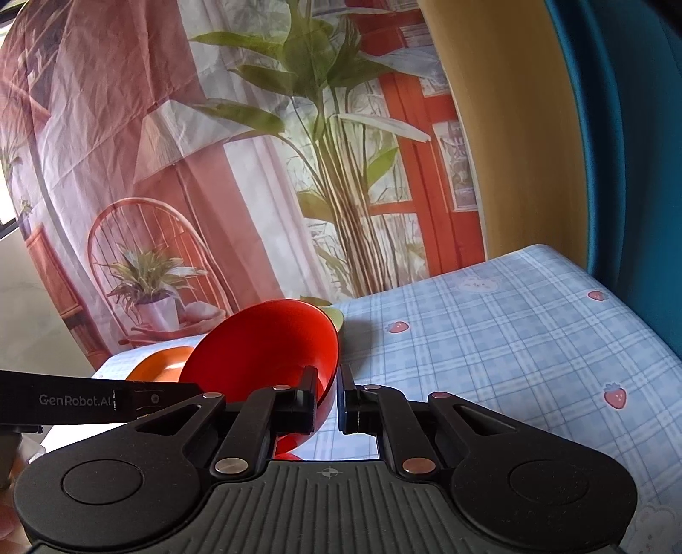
[INFO] lens-to-surface at (x=368, y=267) distance (centimetres): 58.4
[INFO] the surface at (x=254, y=321) to the surface at (x=268, y=113) dist (centimetres): 40.9
[INFO] farther item, the surface at (x=268, y=113) vs the surface at (x=447, y=64): surface at (x=268, y=113)
